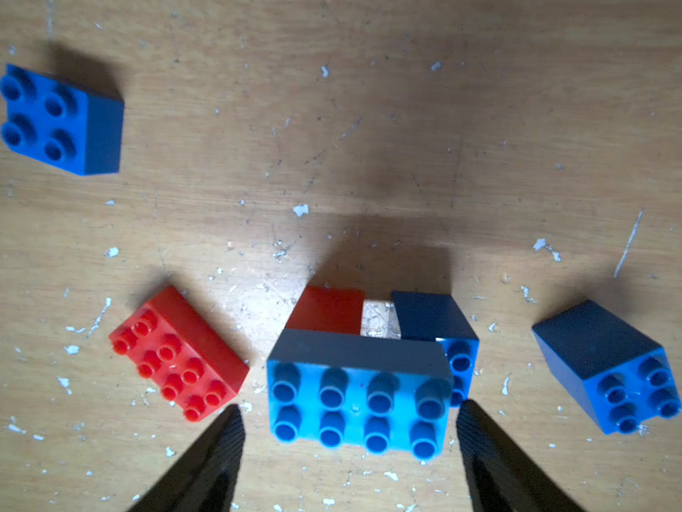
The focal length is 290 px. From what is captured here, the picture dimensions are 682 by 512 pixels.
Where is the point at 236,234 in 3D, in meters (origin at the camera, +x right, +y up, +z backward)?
(-0.053, 0.010, -0.146)

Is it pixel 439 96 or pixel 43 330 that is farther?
pixel 43 330

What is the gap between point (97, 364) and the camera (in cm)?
17.5

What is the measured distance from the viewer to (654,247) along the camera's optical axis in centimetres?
13.8

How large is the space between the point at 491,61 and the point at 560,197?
0.215ft

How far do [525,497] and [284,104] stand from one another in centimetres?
14.4

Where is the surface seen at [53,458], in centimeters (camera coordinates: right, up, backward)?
(-19.8, -13.0, -20.0)

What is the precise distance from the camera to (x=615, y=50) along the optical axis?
0.379ft

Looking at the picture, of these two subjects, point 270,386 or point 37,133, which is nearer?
point 270,386

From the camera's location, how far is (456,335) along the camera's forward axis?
0.374 ft

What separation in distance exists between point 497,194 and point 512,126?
0.028 m

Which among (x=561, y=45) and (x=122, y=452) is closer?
(x=561, y=45)

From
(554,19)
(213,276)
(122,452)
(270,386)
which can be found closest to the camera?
(270,386)

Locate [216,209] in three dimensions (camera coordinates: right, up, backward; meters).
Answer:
(-0.062, 0.021, -0.143)

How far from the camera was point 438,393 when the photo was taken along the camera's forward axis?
8.2 cm

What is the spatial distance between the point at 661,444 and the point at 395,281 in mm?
192

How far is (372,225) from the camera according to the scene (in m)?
0.142

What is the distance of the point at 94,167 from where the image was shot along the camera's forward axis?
0.412 ft

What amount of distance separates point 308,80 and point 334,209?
5.3 cm

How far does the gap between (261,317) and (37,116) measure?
0.400 ft

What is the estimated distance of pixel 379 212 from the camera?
0.458 feet

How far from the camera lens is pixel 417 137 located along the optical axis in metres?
0.129

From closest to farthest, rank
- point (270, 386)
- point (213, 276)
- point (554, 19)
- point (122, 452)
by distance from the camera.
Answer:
point (270, 386) → point (554, 19) → point (213, 276) → point (122, 452)
